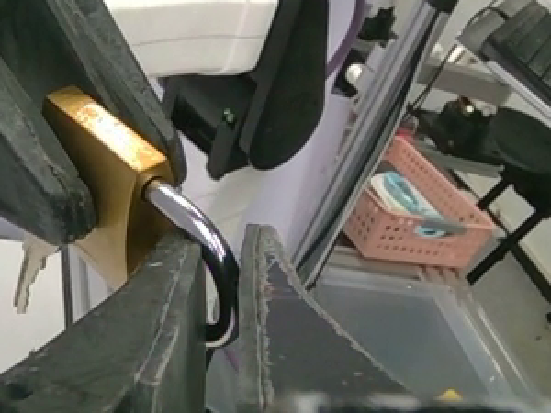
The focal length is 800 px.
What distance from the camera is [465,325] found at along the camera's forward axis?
108.9 cm

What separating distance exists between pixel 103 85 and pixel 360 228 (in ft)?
3.21

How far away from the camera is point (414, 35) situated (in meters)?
0.86

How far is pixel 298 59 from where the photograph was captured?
44.1 centimetres

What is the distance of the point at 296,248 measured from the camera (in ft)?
3.35

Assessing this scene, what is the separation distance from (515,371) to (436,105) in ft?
2.46

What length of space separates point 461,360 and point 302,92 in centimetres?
65.6

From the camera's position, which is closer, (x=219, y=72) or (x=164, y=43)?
(x=164, y=43)

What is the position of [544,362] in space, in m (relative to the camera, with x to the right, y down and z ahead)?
(0.899, 0.518, 2.736)

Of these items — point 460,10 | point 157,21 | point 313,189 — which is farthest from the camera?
point 313,189

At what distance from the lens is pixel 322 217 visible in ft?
3.23

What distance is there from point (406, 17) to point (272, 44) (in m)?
0.47

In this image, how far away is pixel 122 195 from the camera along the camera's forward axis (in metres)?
0.15

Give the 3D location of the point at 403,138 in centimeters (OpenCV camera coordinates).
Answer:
(22.8, -12.4, 143.5)

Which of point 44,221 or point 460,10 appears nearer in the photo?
point 44,221

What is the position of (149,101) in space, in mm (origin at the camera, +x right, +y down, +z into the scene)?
(-26, -22, 163)

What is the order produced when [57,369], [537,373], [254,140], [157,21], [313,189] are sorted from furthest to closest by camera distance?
[537,373] > [313,189] > [254,140] > [157,21] > [57,369]

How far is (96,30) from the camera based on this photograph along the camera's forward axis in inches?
6.28

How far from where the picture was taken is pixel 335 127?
1.01m

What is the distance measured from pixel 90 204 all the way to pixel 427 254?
1.05m

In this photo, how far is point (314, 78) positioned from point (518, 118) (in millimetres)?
1625

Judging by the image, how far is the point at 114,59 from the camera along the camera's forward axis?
0.16 metres
